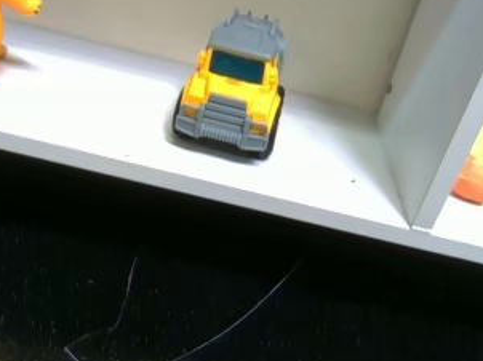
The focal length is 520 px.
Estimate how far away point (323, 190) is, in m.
0.32
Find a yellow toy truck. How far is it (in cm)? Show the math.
Location: (234, 93)
Edge pixels: (220, 144), (256, 18)
Span in pixels = √((256 - 220)² + (144 - 18)²) = 131 px
Physical span ≈ 7.6 cm
Distance = focal length · physical span / span in pixels = 520 · 7.6 / 131 = 30.2 cm
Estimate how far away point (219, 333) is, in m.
0.33
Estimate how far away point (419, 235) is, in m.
0.30
